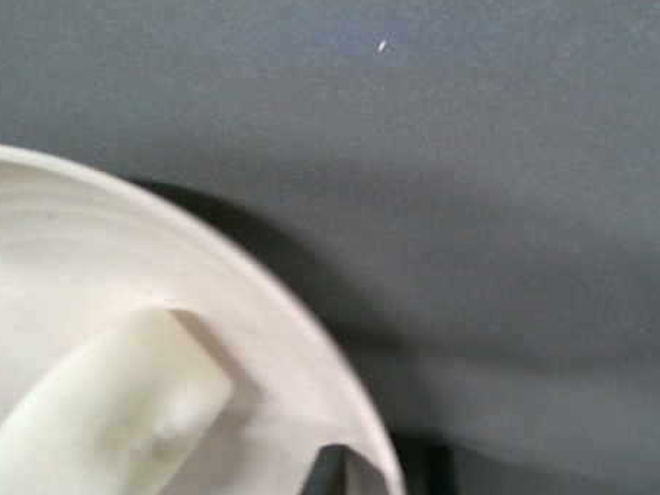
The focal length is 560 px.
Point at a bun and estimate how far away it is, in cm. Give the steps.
Location: (96, 426)
Endpoints: (49, 371), (164, 486)
Apparent size = √((164 − 49)² + (486 − 371)²) = 163 px
Actual size ≈ 4.0 cm
Depth = focal length × actual size / apparent size = 560 × 4.0 / 163 = 13.7 cm
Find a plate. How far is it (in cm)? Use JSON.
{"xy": [118, 259], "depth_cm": 14.4}
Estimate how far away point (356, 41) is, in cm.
13.1
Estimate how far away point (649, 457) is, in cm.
15.5
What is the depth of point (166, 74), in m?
0.14
